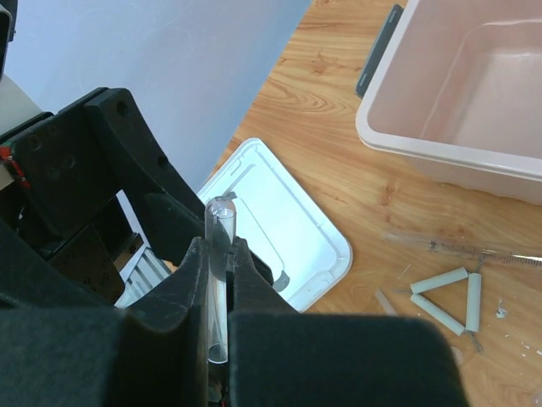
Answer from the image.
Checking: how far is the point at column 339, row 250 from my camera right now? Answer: 46.2 cm
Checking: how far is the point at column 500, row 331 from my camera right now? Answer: 35.2 cm
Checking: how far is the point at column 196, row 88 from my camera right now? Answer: 63.7 cm
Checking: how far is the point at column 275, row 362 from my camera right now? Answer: 3.1 cm
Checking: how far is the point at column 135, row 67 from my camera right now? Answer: 55.4 cm
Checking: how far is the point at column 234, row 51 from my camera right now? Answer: 65.8 cm
